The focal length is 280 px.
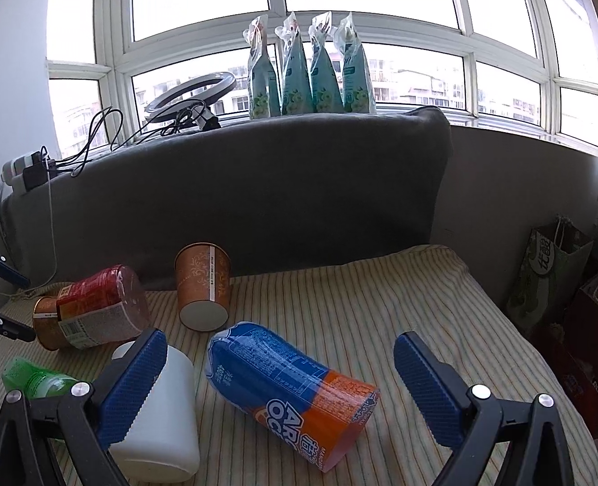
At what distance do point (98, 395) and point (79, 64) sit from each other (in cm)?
108.4

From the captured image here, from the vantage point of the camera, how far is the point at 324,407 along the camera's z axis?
0.132 metres

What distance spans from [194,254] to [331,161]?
206 millimetres

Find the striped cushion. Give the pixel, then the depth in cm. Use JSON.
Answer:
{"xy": [433, 329], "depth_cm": 24.0}

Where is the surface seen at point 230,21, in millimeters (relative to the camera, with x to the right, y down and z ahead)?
(-242, -866, 783)

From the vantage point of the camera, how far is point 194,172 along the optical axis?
332 mm

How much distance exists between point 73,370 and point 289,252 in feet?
1.084

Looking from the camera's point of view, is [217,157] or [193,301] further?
[217,157]

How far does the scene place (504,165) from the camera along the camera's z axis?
36.3 centimetres

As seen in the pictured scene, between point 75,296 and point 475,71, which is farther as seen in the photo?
point 475,71

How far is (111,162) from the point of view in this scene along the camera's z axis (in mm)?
309

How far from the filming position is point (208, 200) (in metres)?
0.348

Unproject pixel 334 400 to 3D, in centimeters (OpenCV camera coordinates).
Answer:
(2.1, 8.7, 13.4)

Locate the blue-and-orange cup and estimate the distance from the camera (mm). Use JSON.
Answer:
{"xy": [294, 392], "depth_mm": 145}

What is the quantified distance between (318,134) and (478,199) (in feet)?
0.952

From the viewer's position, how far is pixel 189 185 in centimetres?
33.7

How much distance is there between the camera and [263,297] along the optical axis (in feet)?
1.036

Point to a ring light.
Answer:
(192, 97)

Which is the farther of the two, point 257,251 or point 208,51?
point 208,51

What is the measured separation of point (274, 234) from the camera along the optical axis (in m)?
0.378
